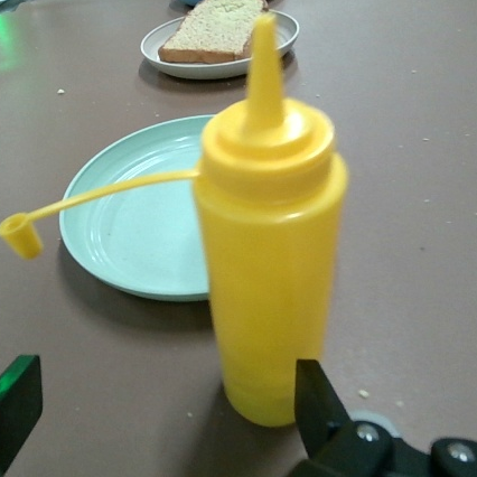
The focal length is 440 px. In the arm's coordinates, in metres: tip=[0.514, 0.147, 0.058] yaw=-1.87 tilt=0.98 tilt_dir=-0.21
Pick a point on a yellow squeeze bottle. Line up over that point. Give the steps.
Yellow squeeze bottle: at (271, 264)
Where the gripper would land: (197, 436)
Error right in the image ≈ 0.038 m
Error up in the image ≈ 0.001 m
Image right, in the arm's axes = (cos(yaw), sin(yaw)) = (cos(-1.87), sin(-1.87)) = (-0.295, -0.956)
Image up, in the arm's axes = (-sin(yaw), cos(yaw)) = (0.956, -0.295)
Move = error right × image right + error up × image up = 0.038 × (-0.295, -0.956) + 0.001 × (0.956, -0.295) = (-0.010, -0.037) m
Goal = tip + move = (0.514, 0.147) + (-0.010, -0.037) = (0.504, 0.110) m
Distance to move = √((-0.010)² + (-0.037)²) = 0.038 m
Lined up already (within 0.02 m)? 0.038 ≥ 0.02, so no
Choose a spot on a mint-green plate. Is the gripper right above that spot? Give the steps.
Mint-green plate: at (125, 235)
Where the gripper would land: (197, 436)
Error right in the image ≈ -0.050 m
Error up in the image ≈ 0.138 m
Image right, in the arm's axes = (cos(yaw), sin(yaw)) = (cos(-1.87), sin(-1.87)) = (-0.295, -0.956)
Image up, in the arm's axes = (-sin(yaw), cos(yaw)) = (0.956, -0.295)
Move = error right × image right + error up × image up = -0.050 × (-0.295, -0.956) + 0.138 × (0.956, -0.295) = (0.147, 0.007) m
Goal = tip + move = (0.514, 0.147) + (0.147, 0.007) = (0.661, 0.154) m
Distance to move = √(0.147² + 0.007²) = 0.147 m
Lined up (within 0.02 m)? 0.147 ≥ 0.02, so no
